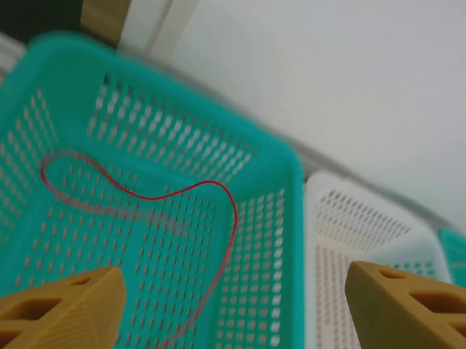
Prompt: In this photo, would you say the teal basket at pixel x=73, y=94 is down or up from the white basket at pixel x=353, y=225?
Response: Up

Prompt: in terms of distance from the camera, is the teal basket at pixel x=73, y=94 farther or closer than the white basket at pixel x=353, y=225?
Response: Closer

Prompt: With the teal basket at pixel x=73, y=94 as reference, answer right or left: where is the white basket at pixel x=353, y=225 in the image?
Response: Right

